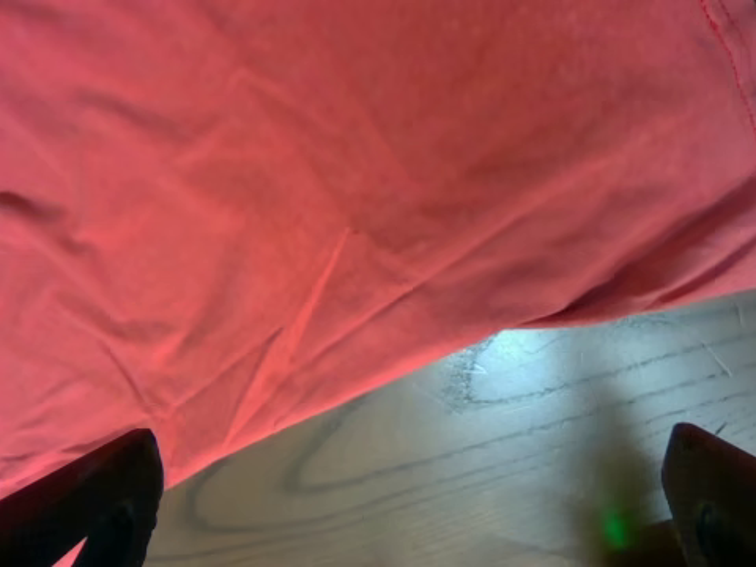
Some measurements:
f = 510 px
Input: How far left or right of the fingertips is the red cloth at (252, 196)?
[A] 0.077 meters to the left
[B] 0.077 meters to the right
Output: [A] 0.077 meters to the left
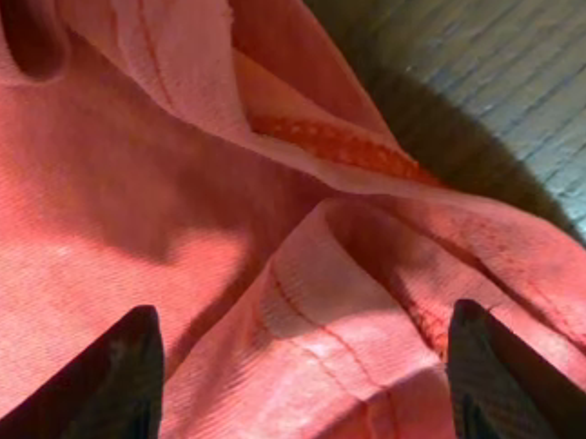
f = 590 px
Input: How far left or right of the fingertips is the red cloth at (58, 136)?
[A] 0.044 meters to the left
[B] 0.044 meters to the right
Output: [A] 0.044 meters to the left
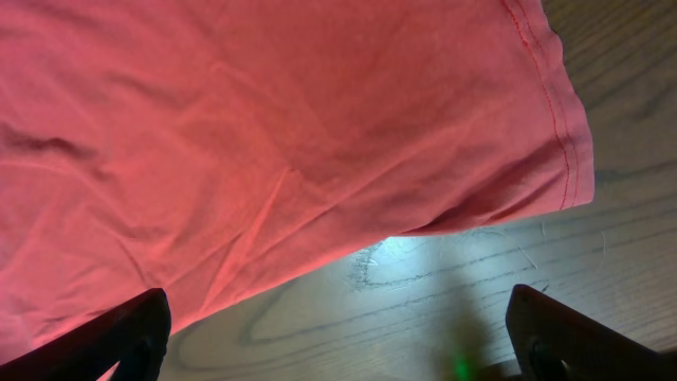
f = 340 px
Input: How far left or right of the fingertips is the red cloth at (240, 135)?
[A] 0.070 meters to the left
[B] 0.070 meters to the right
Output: [A] 0.070 meters to the left
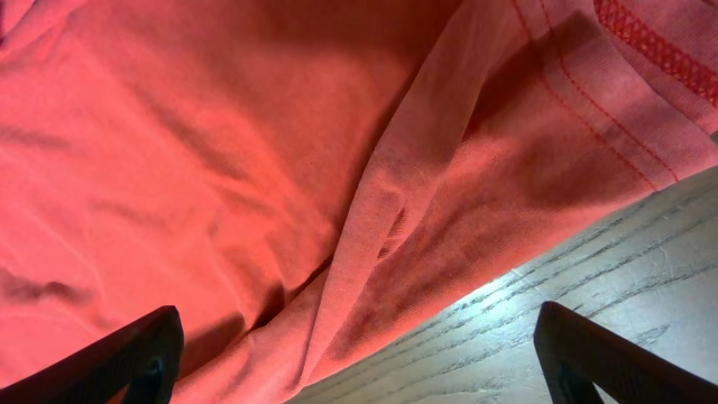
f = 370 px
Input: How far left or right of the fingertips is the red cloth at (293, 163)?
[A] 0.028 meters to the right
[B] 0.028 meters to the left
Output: [B] 0.028 meters to the left
